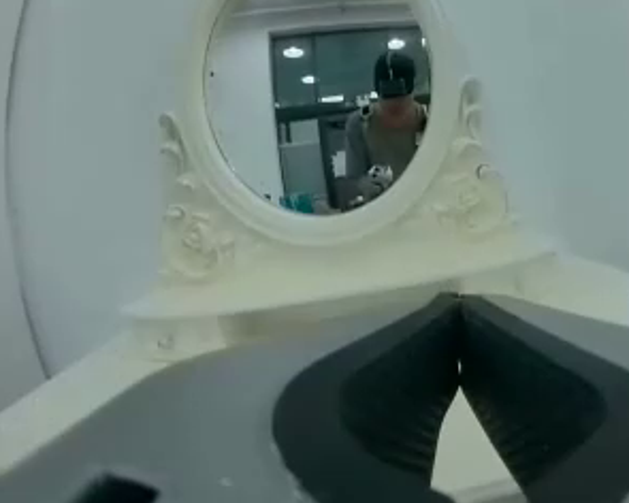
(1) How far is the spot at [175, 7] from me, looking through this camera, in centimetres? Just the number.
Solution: 55
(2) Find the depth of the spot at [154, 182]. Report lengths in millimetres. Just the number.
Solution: 620
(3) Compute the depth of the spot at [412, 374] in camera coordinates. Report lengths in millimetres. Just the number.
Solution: 93
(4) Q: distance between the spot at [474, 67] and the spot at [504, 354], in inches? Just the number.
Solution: 23
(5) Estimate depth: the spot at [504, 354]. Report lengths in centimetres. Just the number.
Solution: 8
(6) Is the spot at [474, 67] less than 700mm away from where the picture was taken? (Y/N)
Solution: Y
